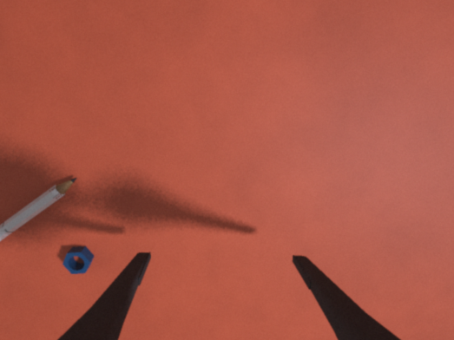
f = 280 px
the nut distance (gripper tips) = 4 inches
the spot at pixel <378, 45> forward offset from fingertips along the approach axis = 1 inch
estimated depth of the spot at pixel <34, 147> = 7 inches
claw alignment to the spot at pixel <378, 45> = right 4 inches, up 5 inches
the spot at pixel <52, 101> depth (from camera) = 7 inches
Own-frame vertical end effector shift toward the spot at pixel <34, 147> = up
